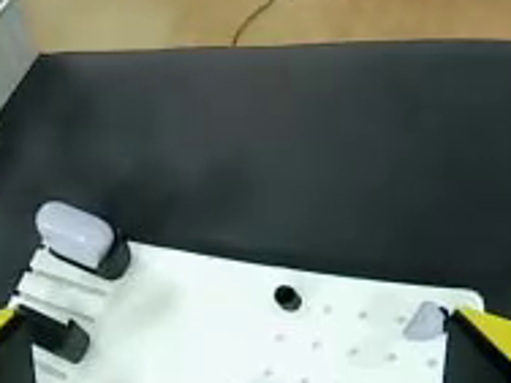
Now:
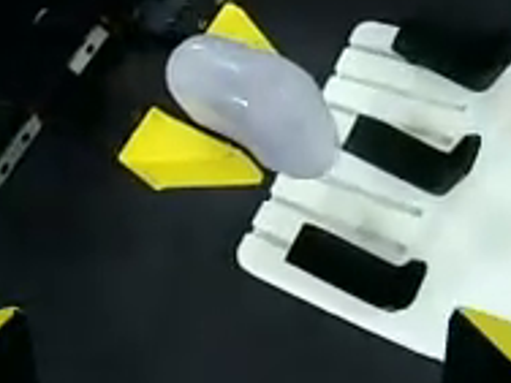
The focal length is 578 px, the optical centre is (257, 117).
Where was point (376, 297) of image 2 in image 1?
out of view
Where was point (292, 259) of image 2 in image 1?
out of view
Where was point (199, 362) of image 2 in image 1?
out of view
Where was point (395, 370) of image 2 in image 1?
out of view
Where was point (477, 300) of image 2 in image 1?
out of view
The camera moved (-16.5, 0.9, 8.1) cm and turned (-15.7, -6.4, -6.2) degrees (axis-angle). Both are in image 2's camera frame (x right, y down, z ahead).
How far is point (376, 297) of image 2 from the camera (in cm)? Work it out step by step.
Same point in image 1: out of view, so can't triangulate
Estimated depth: about 23.4 cm
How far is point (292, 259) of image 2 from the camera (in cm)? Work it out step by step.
Same point in image 1: out of view, so can't triangulate
Estimated depth: about 25.0 cm
